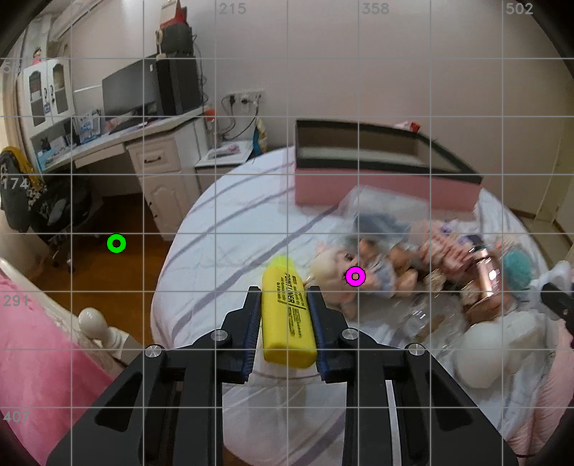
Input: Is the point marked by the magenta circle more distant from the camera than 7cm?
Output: yep
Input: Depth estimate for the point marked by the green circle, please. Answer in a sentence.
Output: The picture puts the point marked by the green circle at a depth of 130.5cm.
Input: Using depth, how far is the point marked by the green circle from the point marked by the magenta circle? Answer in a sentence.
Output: The real-world distance between the point marked by the green circle and the point marked by the magenta circle is approximately 172.3cm.
